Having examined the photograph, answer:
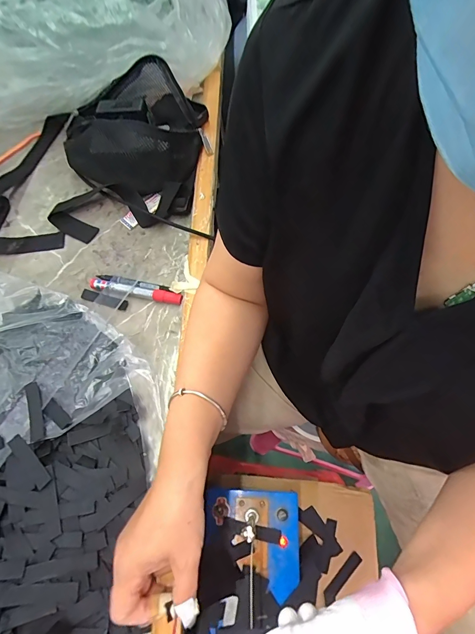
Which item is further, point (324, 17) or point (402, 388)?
point (402, 388)

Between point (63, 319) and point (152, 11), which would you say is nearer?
point (63, 319)

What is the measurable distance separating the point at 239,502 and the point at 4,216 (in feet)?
1.86

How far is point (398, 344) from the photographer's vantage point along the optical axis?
246 millimetres

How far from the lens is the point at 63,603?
1.112 feet

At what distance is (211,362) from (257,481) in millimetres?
316

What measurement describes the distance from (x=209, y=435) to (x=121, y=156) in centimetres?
43.8

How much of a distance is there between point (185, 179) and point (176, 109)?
0.600 ft

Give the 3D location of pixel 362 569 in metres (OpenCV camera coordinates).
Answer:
(0.180, 0.362, 0.502)

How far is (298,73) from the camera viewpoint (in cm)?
19.4

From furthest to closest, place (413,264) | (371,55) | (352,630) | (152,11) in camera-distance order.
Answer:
(152,11) > (352,630) > (413,264) > (371,55)

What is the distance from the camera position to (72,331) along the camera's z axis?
46.1cm

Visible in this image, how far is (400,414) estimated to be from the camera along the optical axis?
28.5 cm

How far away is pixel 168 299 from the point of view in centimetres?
47.9

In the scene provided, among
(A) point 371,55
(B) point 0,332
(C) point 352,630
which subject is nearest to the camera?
(A) point 371,55

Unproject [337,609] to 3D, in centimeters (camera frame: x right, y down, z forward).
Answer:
(7.8, 22.7, 27.1)

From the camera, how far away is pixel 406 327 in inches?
9.32

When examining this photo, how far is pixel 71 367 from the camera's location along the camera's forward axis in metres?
0.44

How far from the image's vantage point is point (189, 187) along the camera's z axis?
545mm

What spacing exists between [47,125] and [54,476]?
0.61m

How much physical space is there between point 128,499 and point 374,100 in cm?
42.0

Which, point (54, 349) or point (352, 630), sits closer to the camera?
point (352, 630)

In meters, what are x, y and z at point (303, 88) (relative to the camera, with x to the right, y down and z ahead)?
(0.037, -0.128, 0.195)
